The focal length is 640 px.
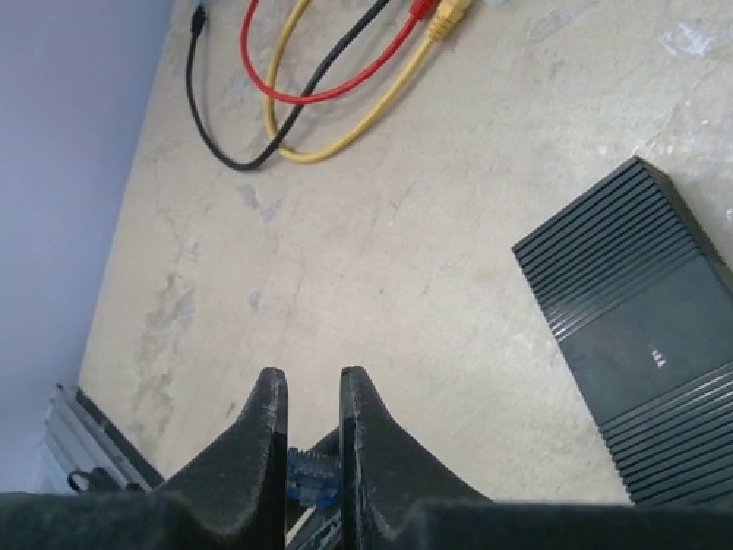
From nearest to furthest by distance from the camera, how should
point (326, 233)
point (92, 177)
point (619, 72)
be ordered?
point (619, 72)
point (326, 233)
point (92, 177)

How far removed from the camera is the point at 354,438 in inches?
4.25

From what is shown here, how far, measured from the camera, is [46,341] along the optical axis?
29.63 inches

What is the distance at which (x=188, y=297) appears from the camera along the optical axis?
22.62 inches

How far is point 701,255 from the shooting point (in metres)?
0.238

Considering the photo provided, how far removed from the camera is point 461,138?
370 mm

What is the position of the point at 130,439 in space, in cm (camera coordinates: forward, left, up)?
(60.6, 23.4, -16.3)

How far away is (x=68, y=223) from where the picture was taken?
2.444 ft

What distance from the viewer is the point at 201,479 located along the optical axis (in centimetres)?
8.6

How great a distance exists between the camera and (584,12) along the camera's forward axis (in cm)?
32.8

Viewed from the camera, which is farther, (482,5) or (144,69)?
(144,69)

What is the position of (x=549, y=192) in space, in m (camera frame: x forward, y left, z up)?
(0.320, -0.089, 0.040)

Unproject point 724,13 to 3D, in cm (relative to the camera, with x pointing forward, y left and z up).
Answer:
(27.8, -14.7, 10.7)

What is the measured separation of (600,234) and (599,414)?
0.072 metres

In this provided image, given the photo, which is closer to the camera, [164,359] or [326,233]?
[326,233]

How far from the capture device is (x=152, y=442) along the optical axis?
570 mm

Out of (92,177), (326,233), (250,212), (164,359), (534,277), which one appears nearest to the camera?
(534,277)

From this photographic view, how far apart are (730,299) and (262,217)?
0.353m

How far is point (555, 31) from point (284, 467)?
0.308m

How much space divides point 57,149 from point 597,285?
665 millimetres

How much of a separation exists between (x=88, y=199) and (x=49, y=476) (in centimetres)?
34.1

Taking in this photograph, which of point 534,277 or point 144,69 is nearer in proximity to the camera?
point 534,277

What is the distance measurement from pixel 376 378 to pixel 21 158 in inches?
21.54
